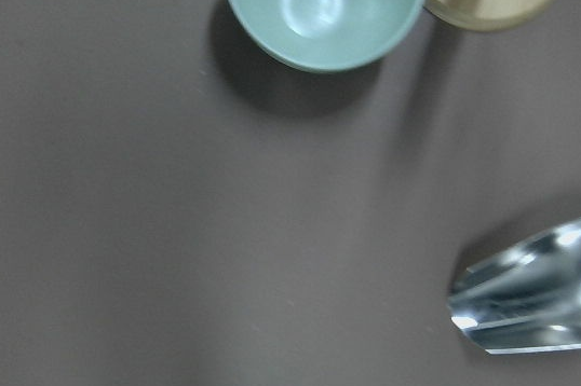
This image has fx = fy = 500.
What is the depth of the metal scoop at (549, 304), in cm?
38.3
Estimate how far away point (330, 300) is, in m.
0.39
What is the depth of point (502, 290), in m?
0.38
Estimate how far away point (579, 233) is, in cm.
37.2
